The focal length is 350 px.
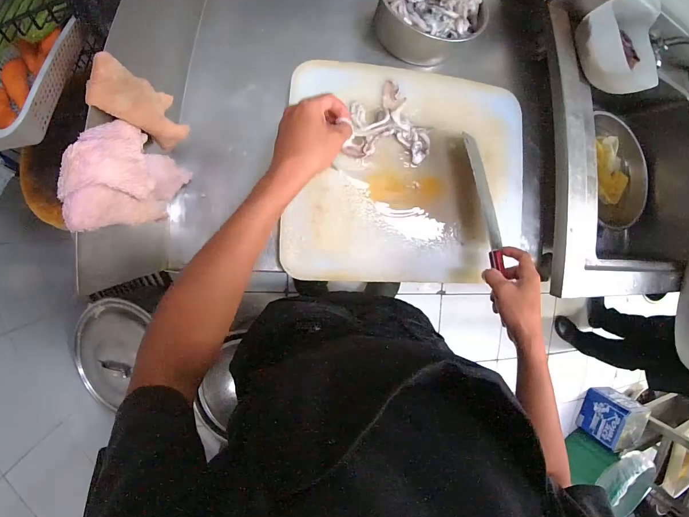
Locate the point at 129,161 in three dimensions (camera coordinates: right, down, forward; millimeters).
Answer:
(-208, -94, 283)

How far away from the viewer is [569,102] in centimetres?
46.9

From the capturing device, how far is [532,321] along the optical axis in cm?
39.9

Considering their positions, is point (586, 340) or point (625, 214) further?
point (586, 340)

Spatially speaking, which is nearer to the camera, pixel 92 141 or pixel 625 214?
pixel 92 141

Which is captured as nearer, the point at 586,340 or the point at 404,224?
the point at 404,224

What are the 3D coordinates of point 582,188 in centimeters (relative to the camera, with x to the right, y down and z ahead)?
(40.3, -12.2, 49.1)

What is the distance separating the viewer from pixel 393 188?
52.5 cm

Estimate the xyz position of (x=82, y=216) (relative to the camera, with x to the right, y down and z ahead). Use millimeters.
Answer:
(-244, -41, 259)

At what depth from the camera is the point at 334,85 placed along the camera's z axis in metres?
0.49

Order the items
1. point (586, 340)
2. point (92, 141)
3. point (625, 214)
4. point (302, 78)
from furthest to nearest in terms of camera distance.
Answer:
point (586, 340)
point (625, 214)
point (302, 78)
point (92, 141)

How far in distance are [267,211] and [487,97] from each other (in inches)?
16.98

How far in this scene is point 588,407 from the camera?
4.745 ft

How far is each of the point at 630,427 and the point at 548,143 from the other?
1630 millimetres

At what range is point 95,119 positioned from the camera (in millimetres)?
262

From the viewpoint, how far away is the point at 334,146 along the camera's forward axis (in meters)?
0.37

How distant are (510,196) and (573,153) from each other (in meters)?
0.14

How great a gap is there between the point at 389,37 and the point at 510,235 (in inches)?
15.80

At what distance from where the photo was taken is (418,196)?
0.53m

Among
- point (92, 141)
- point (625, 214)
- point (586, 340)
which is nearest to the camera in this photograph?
point (92, 141)

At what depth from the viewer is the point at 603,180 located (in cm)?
74.9

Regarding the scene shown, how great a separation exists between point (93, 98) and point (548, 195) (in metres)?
0.71

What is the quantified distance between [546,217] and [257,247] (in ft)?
1.69
